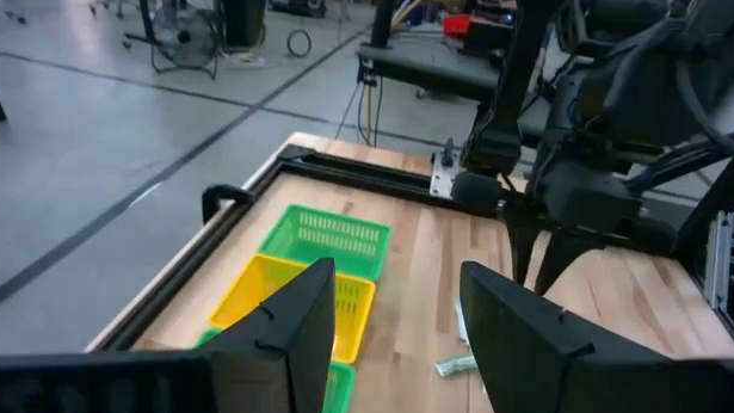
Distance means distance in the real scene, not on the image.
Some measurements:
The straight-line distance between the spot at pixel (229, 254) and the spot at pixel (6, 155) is 2.500 meters.
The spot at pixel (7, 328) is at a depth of 1.321 meters.
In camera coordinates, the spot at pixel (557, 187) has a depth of 0.299 meters.
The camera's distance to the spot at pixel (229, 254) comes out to 0.539 meters.
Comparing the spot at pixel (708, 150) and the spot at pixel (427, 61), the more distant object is the spot at pixel (427, 61).
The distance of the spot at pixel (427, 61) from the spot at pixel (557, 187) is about 0.781 meters.
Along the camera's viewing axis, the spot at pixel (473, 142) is 0.627 meters out.
